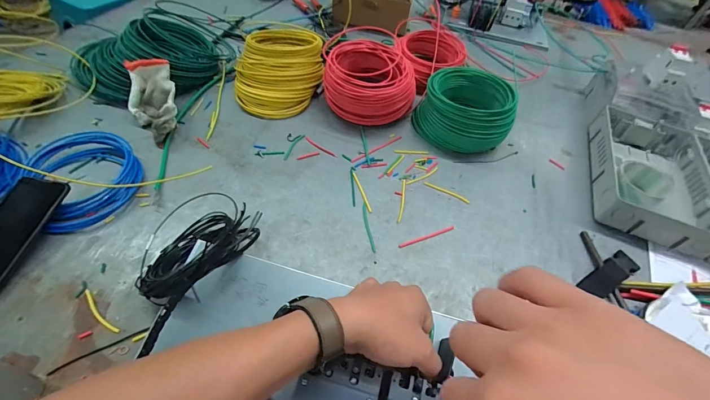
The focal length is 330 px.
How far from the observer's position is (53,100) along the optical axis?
0.663m

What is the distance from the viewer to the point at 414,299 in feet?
1.072

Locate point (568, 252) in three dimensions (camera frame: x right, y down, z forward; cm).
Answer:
(34.5, 8.5, 53.3)

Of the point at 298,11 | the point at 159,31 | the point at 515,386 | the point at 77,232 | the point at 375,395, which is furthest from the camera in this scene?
the point at 298,11

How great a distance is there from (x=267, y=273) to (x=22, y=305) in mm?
291

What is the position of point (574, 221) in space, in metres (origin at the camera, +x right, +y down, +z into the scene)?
(0.383, 0.038, 0.574)

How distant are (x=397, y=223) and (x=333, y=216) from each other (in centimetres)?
10.5

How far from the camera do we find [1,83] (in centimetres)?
69.2

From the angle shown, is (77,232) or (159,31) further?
(159,31)

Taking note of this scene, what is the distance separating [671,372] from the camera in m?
0.121

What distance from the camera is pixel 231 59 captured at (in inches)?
30.89

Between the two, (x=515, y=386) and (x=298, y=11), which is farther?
(x=298, y=11)

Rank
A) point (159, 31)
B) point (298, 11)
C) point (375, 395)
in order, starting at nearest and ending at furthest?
point (375, 395) → point (159, 31) → point (298, 11)

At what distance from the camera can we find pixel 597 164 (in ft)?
2.124

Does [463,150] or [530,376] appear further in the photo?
[463,150]

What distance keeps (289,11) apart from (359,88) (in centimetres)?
54.0

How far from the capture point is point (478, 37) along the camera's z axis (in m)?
0.991

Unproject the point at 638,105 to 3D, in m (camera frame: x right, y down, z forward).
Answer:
(0.636, -0.212, 0.739)

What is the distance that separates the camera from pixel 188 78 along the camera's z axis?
694 mm

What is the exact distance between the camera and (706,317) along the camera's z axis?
1.525 feet

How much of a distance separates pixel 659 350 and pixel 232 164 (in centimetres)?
57.0

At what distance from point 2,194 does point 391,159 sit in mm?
614

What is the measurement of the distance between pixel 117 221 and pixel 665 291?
0.815 m
